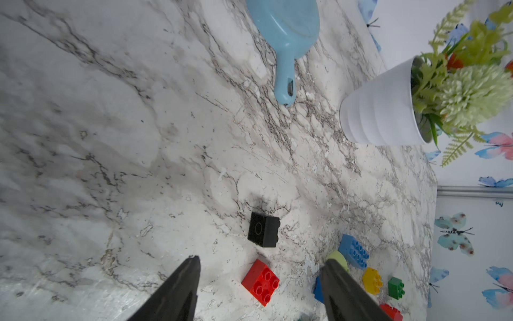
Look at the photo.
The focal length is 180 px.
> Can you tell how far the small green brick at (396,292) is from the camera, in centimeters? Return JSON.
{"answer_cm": 42.3}
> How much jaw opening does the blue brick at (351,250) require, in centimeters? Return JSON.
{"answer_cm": 3.8}
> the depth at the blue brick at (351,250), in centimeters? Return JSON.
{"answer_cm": 31.5}
